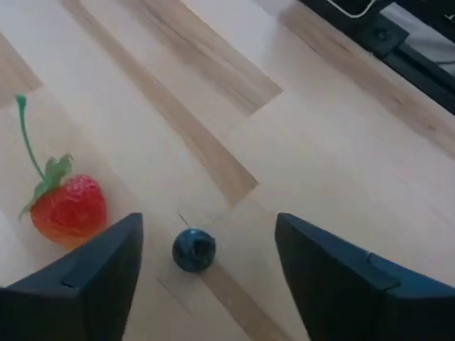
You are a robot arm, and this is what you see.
Query: what's the real distance the dark blueberry at (192, 250) to the red strawberry at (67, 207)
Use mm. Just the number.
Result: 45
Query: Report the depth value at the dark blueberry. Use mm. Just the number.
Result: 106
Query: Could a parallel gripper set to 30 mm close around the dark blueberry? True or false?
Result: True.
